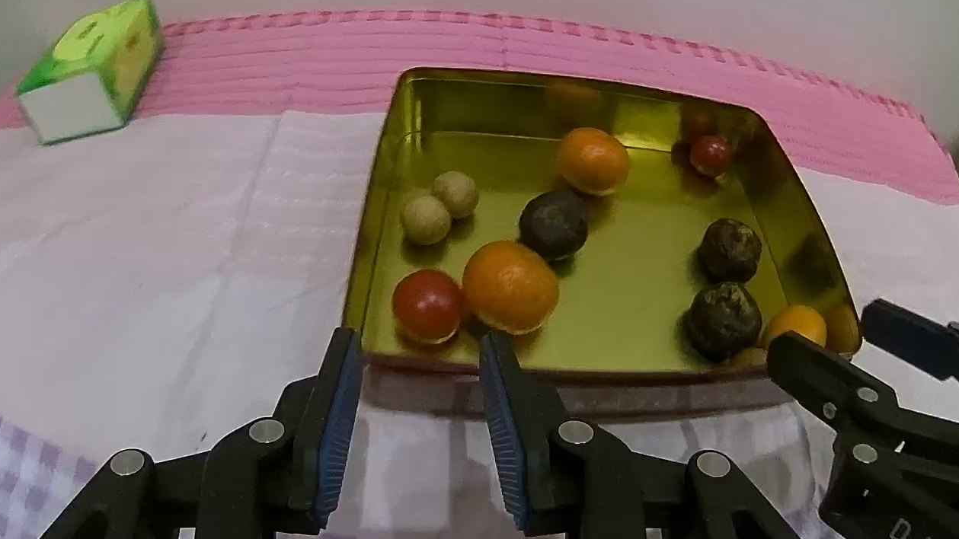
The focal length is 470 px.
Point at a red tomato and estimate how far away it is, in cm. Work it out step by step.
Position in the image: (427, 307)
Opposite edges: (428, 269), (428, 346)
Apparent size = 346 − 269 = 77 px
Real size ≈ 3.2 cm
Depth = focal length × real size / apparent size = 470 × 3.2 / 77 = 19.5 cm
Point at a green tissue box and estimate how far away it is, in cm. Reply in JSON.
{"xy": [92, 71], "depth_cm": 27.5}
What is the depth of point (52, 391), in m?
0.18
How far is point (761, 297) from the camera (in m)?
0.21
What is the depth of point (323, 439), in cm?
7.9
